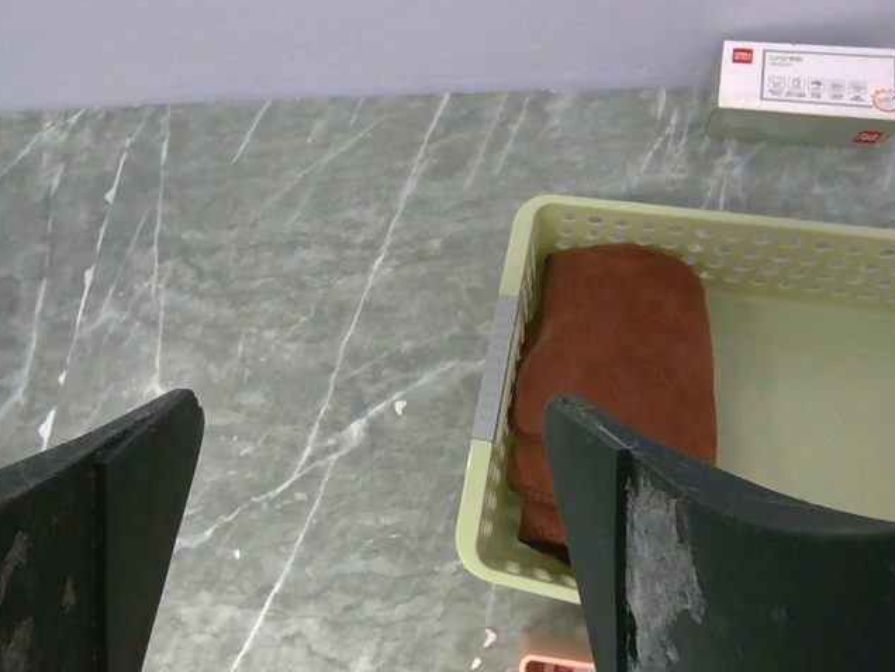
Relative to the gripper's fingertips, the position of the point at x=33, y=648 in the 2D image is lower.
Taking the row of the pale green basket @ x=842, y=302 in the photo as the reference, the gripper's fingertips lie below it.
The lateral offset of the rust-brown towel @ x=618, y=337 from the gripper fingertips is 127 millimeters to the right.
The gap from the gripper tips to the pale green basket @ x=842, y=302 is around 350 millimeters.
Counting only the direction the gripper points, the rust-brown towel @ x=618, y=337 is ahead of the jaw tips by 130 millimeters.
